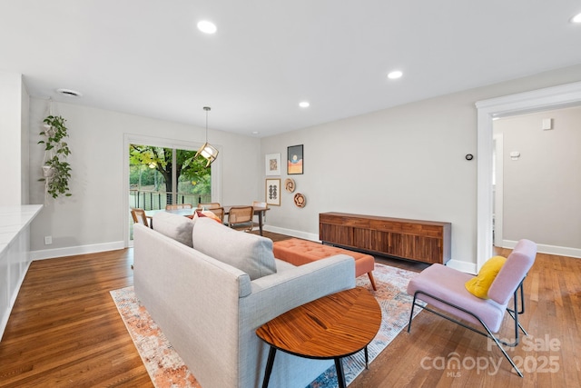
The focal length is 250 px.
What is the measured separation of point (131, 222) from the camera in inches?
188

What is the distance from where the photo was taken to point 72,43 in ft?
7.66

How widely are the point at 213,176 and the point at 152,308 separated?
4117mm

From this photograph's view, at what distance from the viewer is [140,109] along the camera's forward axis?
14.1ft

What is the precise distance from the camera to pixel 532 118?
4.39 m

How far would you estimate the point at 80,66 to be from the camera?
9.14 feet

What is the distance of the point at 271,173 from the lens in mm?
6434

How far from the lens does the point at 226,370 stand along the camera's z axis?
115 centimetres

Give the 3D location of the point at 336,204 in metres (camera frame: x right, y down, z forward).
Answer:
(0.93, 0.22, 5.06)

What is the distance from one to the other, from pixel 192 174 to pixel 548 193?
6.78 metres

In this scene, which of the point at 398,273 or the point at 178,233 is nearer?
the point at 178,233

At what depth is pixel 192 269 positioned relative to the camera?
143cm

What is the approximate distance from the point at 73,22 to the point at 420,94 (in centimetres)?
402

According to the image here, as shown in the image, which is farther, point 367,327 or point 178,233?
point 178,233

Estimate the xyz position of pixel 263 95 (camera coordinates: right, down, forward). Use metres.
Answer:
(-0.40, -1.46, 3.70)

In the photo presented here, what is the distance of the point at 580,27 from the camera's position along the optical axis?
2104 mm

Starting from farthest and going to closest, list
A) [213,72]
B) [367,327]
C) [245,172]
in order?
[245,172]
[213,72]
[367,327]

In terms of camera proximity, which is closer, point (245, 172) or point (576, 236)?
point (576, 236)

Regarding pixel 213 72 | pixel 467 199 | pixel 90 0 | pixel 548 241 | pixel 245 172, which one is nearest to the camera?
pixel 90 0

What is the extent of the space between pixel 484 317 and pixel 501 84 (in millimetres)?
3015

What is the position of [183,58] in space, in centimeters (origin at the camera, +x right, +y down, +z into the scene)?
(-112, -142, 261)

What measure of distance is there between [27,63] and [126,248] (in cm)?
303

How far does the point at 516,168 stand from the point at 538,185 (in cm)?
43
